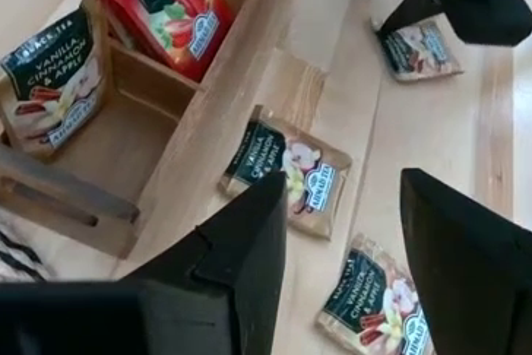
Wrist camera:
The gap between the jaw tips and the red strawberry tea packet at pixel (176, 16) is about 178 millimeters.
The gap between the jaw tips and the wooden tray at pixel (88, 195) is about 121 millimeters.
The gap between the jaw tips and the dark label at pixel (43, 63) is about 145 millimeters.
